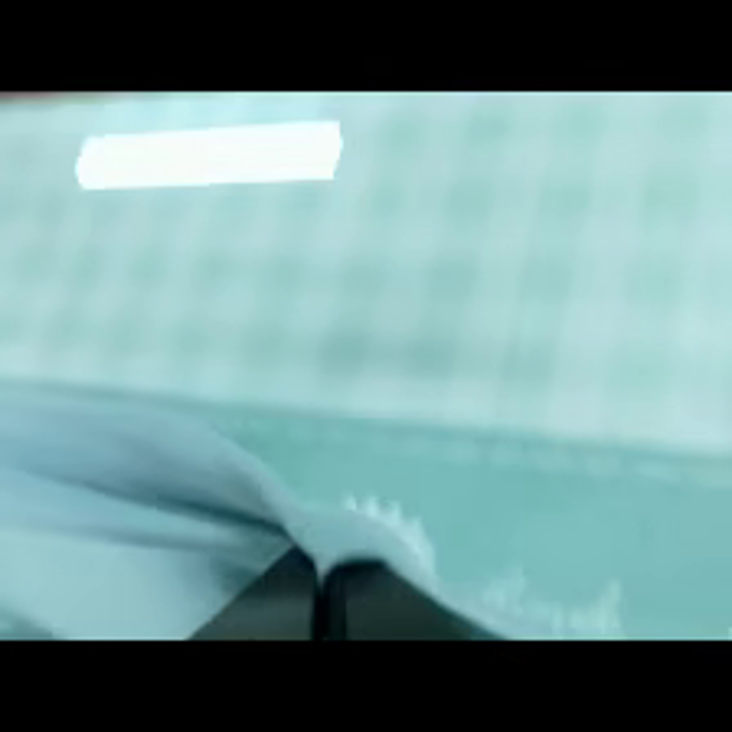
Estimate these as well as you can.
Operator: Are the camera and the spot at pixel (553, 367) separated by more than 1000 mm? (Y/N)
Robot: N
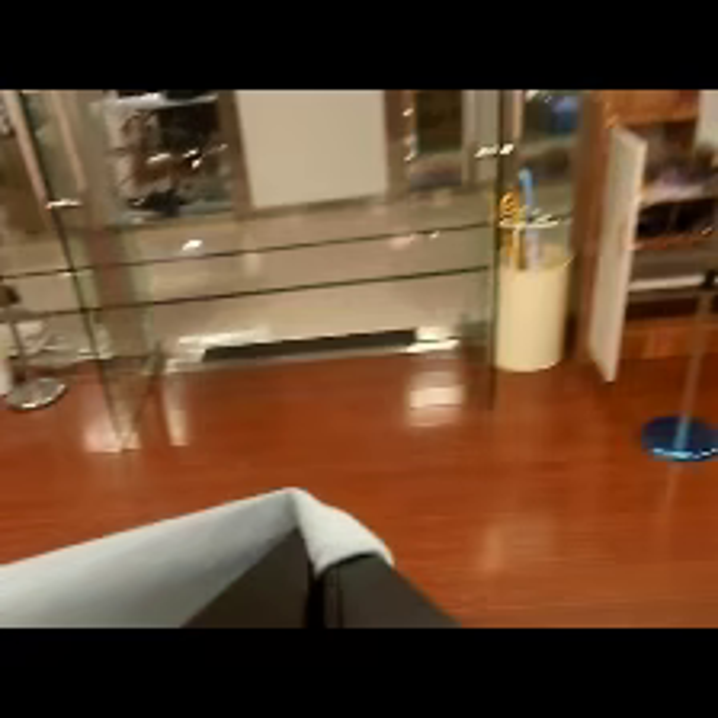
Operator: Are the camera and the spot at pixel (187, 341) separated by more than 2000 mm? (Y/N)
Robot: N
